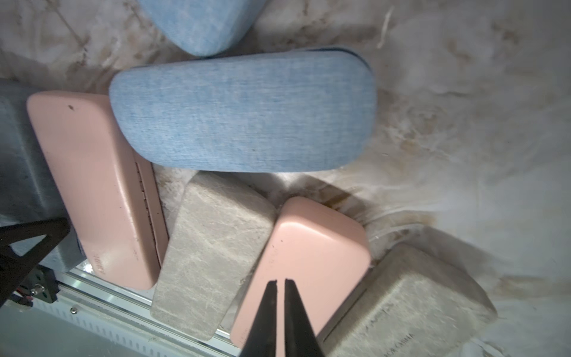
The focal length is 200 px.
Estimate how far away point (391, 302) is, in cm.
13.6
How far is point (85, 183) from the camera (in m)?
0.150
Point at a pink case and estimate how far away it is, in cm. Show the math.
Pixel: (104, 177)
Edge pixels: (69, 92), (150, 287)
Size in the image = √((150 − 69)² + (287 − 92)²) = 211 px
True size ≈ 15.7 cm
Depth = focal length × true size ÷ size in the image = 200 × 15.7 ÷ 211 = 14.9 cm
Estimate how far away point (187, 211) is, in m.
0.139
